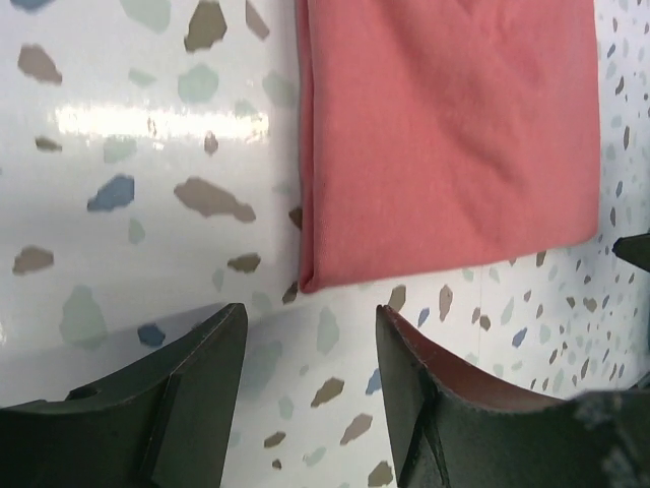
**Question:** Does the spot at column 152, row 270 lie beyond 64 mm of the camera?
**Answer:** yes

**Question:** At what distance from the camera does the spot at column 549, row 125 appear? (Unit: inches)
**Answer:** 9.3

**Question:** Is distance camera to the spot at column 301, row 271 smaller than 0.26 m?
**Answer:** yes

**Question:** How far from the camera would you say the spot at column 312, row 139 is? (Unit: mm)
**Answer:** 161

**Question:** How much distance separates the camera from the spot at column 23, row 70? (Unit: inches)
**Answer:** 4.3

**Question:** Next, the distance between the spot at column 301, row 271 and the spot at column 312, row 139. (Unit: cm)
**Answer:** 5.5

